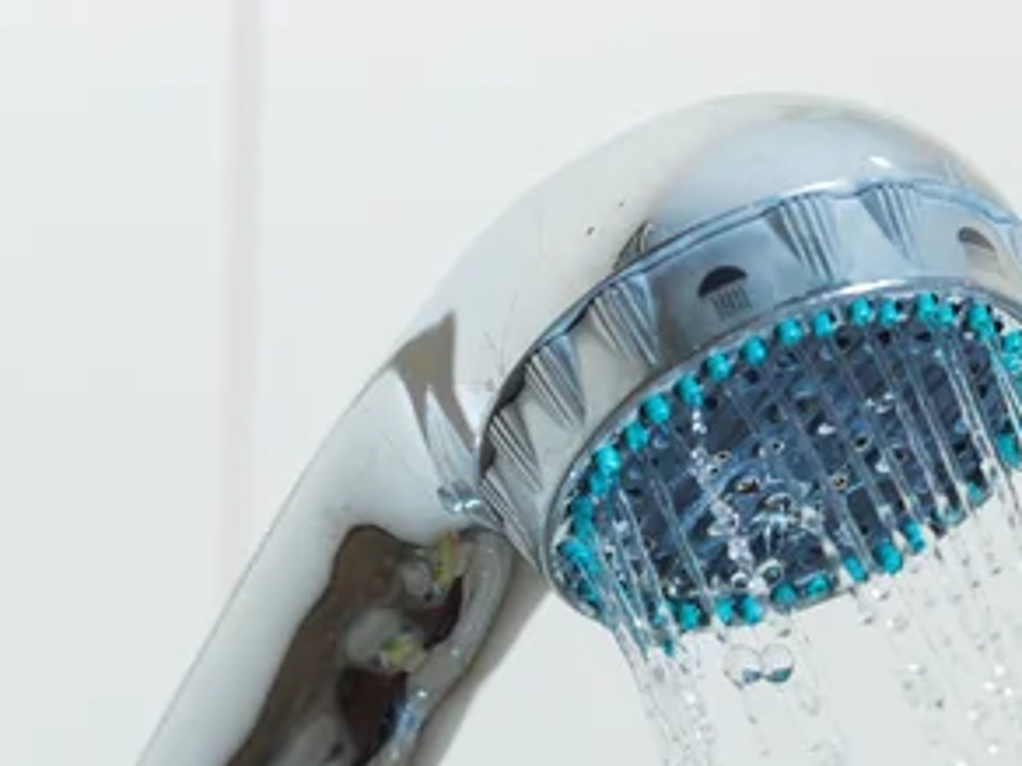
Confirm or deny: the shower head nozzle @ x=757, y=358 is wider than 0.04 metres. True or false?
true
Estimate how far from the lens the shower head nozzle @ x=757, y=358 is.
The z-distance from the camera to the shower head nozzle @ x=757, y=358 is 0.56 metres.
